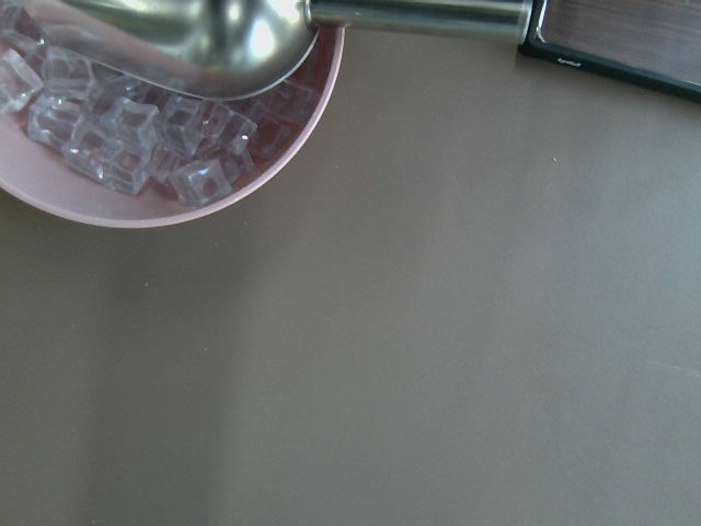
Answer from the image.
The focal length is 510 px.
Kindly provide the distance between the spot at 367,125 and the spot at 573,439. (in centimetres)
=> Roughly 26.7 centimeters in a straight line.
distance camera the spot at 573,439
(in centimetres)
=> 36.3 centimeters from the camera.
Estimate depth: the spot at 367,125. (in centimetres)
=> The depth is 34.2 centimeters.
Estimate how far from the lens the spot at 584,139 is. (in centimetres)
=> I'd say 35.3 centimeters.
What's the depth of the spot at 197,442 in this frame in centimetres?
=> I'd say 34.3 centimeters.
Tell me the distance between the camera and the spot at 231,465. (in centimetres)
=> 34.5 centimeters, roughly.
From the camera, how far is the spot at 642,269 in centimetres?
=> Approximately 36.1 centimeters.
